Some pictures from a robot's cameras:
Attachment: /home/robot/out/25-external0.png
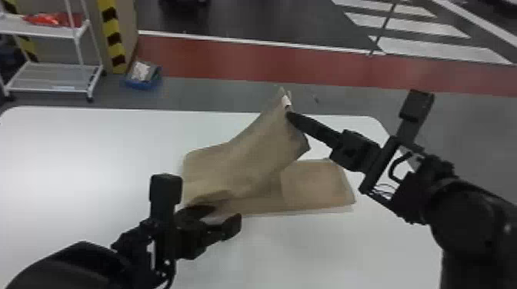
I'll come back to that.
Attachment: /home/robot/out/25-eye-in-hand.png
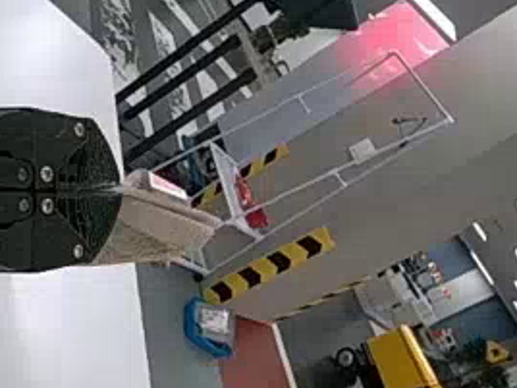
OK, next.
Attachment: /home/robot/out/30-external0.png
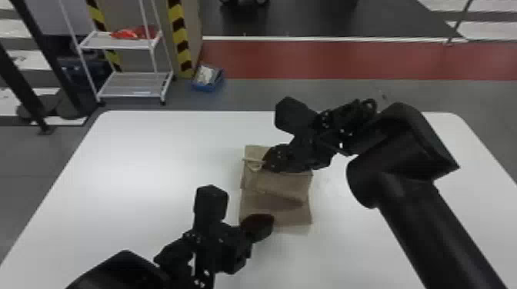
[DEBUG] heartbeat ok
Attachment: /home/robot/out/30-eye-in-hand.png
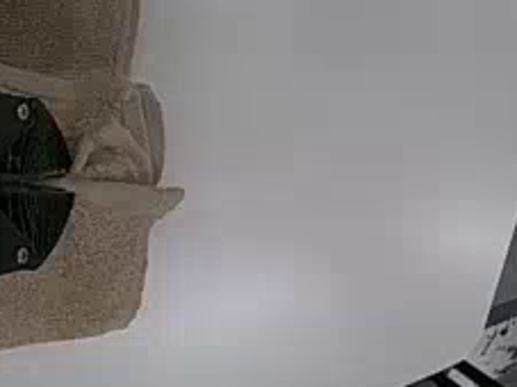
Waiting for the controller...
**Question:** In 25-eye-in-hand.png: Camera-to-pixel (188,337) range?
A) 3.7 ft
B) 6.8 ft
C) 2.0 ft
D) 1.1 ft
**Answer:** B

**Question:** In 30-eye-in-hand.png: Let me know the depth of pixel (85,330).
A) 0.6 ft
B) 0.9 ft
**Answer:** B

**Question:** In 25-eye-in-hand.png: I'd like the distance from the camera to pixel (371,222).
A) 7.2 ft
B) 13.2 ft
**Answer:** A

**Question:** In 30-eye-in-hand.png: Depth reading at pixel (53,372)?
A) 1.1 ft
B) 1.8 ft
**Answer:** A

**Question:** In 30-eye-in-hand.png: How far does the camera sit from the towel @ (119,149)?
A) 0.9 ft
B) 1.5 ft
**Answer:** A

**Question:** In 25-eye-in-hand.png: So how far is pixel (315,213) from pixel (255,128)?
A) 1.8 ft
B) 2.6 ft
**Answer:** B

